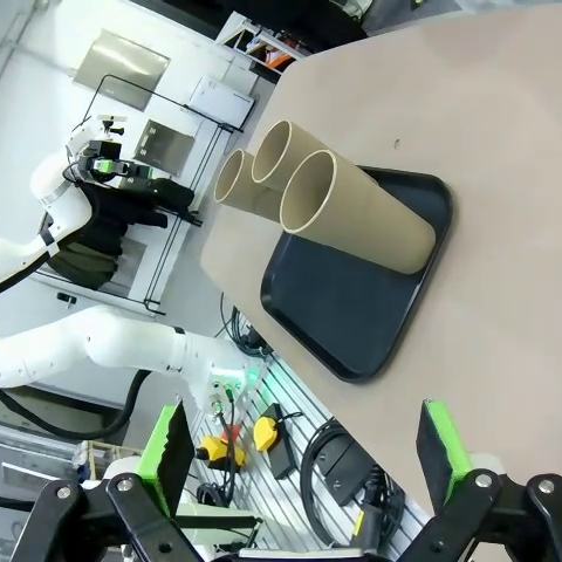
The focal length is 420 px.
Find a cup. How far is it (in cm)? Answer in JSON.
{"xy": [336, 207], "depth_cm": 36.5}
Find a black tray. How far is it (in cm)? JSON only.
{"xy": [347, 307], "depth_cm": 54.6}
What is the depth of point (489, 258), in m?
0.39
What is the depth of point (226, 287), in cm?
88.5
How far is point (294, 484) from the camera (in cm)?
75.3
